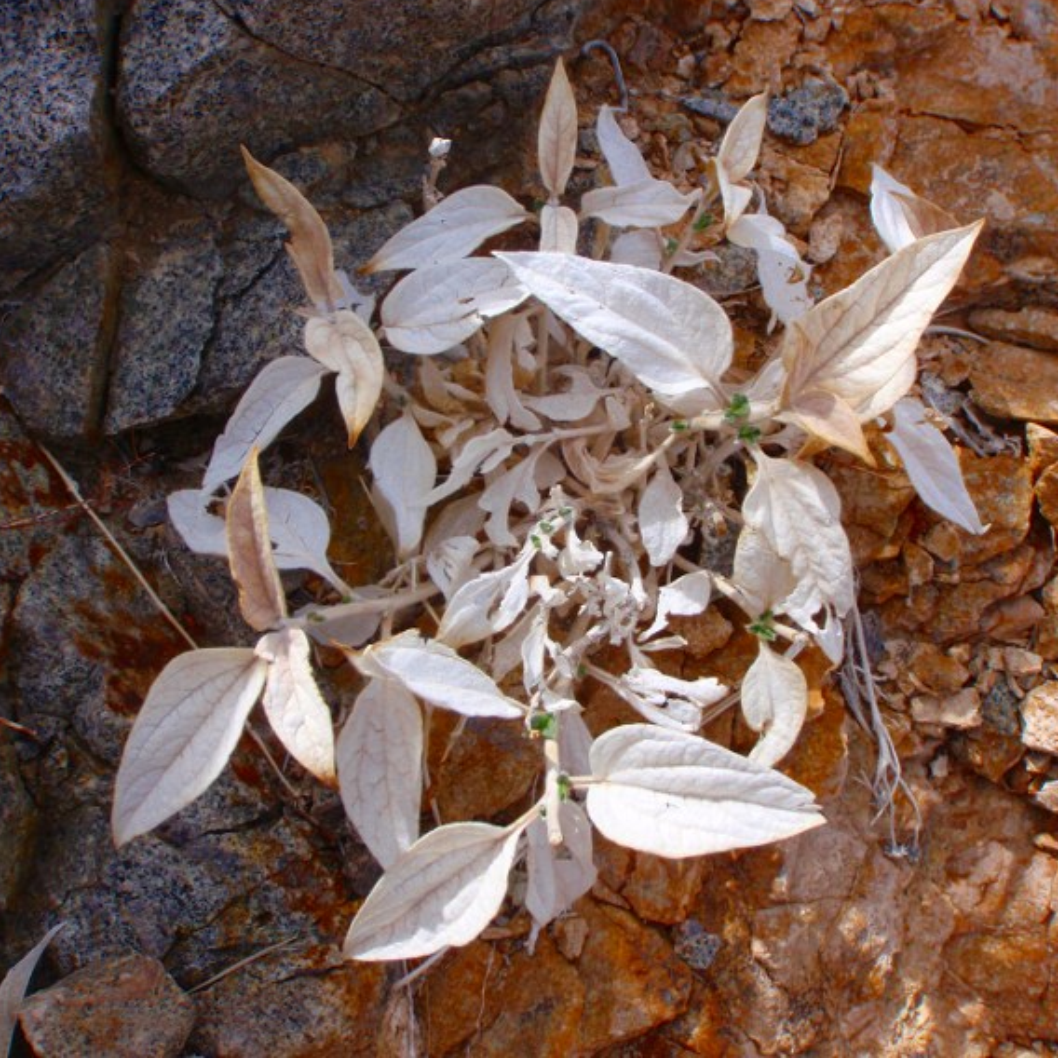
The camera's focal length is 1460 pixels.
checking depth order, the orange rust-stained rock at (1047, 392) or the rosette of leaves at (552, 518) nearer the camera?
the rosette of leaves
Which is the closer of the two, the curled dried leaf at (254, 552) or the thin dry stick at (155, 598)?
the curled dried leaf
I'm checking: the pale dried leaf at (690, 796) further than 630 mm from the camera? Answer yes or no.
no
